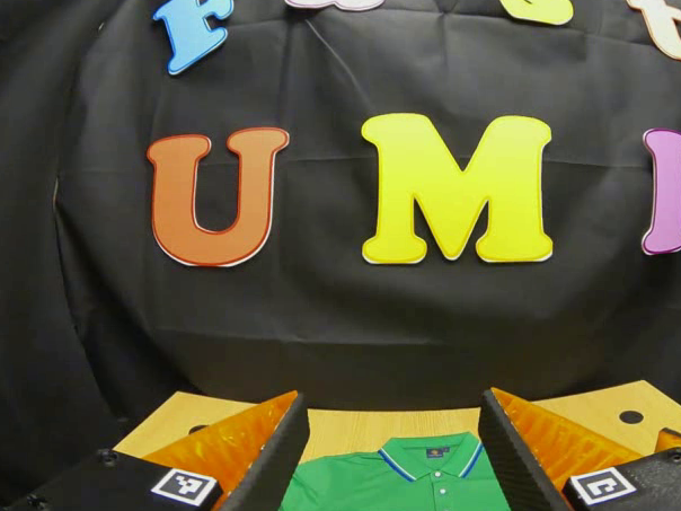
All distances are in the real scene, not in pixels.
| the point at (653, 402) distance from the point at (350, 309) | 663 millimetres |
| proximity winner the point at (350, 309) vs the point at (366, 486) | the point at (366, 486) |
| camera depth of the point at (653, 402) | 462 millimetres |
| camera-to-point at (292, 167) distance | 645 millimetres |
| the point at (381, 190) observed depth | 615 millimetres |
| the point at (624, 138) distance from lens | 529 millimetres |
